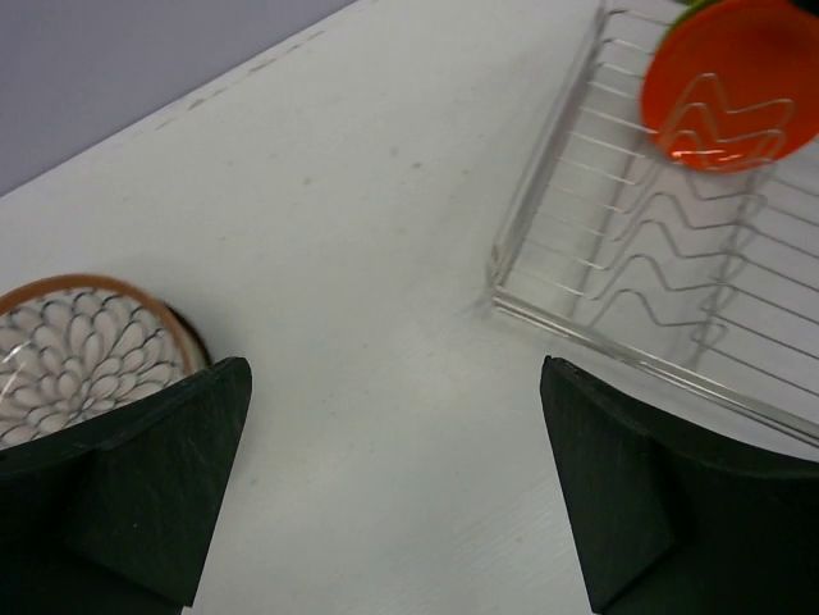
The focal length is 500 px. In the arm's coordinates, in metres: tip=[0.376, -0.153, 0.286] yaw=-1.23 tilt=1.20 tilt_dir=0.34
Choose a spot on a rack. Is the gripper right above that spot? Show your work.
Rack: pixel (640, 256)
Where the gripper would land: (409, 439)
Gap right in the image ~ 0.211 m
Gap up in the image ~ 0.159 m
Image right, in the arm's axes = (cos(yaw), sin(yaw)) = (cos(-1.23), sin(-1.23)) = (0.334, -0.942)
Image up, in the arm's axes = (-sin(yaw), cos(yaw)) = (0.942, 0.334)
Move = gap right * image right + gap up * image up = 0.211 * (0.334, -0.942) + 0.159 * (0.942, 0.334) = (0.220, -0.146) m
Target = tip + move = (0.376, -0.153) + (0.220, -0.146) = (0.596, -0.299) m
Distance to move = sqrt(0.220**2 + (-0.146)**2) = 0.264 m
Lined up (within 0.02 m)? 0.264 >= 0.02, so no
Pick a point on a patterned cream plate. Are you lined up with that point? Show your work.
Patterned cream plate: pixel (71, 359)
Where the gripper would land: (409, 439)
Gap right in the image ~ -0.265 m
Gap up in the image ~ 0.057 m
Image right, in the arm's axes = (cos(yaw), sin(yaw)) = (cos(-1.23), sin(-1.23)) = (0.334, -0.942)
Image up, in the arm's axes = (-sin(yaw), cos(yaw)) = (0.942, 0.334)
Move = gap right * image right + gap up * image up = -0.265 * (0.334, -0.942) + 0.057 * (0.942, 0.334) = (-0.035, 0.269) m
Target = tip + move = (0.376, -0.153) + (-0.035, 0.269) = (0.341, 0.116) m
Distance to move = sqrt((-0.035)**2 + 0.269**2) = 0.271 m
Lined up (within 0.02 m)? 0.271 >= 0.02, so no
